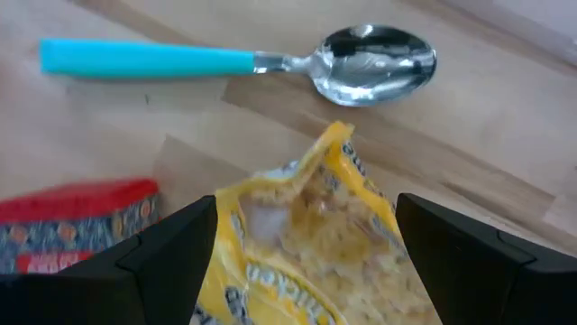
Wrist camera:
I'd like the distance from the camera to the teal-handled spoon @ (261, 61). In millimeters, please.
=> That's 148 mm.
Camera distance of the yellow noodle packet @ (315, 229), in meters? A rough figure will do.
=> Around 0.12 m.
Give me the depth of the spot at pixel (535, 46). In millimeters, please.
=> About 144 mm from the camera.
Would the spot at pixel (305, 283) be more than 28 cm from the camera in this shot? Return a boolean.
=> False
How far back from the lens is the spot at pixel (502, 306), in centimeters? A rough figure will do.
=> It's about 7 cm away.
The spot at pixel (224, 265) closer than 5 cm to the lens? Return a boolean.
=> False
